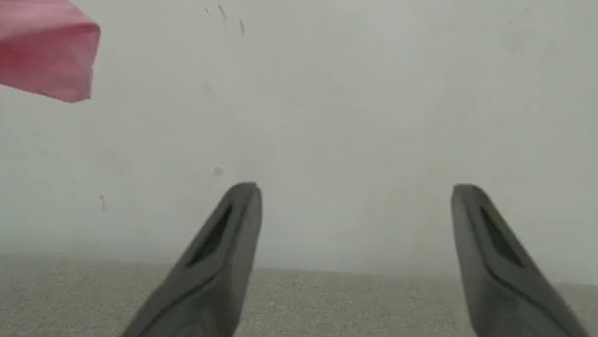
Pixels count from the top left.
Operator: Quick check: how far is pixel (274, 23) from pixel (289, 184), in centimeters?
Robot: 17.1 centimeters.
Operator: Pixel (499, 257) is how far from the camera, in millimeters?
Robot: 79 millimeters.
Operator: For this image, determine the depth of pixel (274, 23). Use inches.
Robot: 18.4 inches.
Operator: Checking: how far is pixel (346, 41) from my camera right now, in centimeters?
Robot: 46.8 centimeters.
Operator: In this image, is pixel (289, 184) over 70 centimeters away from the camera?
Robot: No.
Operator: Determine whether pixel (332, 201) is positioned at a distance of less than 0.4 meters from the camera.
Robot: No.
